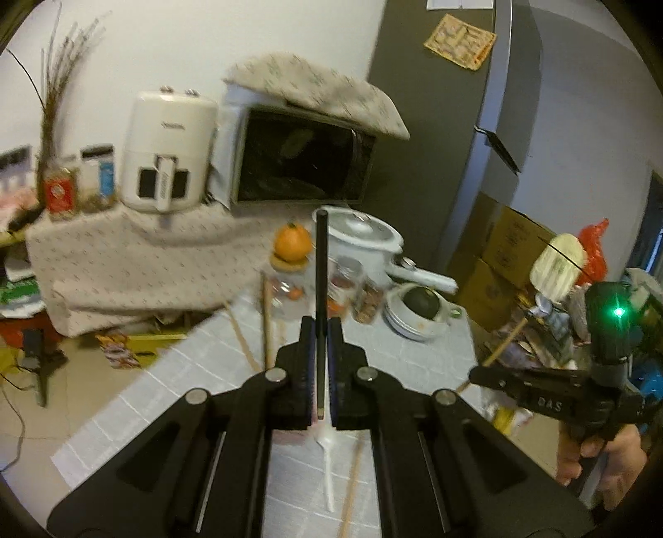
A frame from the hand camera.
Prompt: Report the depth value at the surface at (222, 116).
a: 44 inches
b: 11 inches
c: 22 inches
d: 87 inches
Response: c

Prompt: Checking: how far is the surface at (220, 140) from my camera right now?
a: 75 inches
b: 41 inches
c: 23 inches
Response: c

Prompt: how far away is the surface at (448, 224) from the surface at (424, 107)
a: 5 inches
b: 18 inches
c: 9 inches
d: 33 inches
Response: b

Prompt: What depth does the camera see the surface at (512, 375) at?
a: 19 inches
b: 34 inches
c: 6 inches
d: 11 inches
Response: c

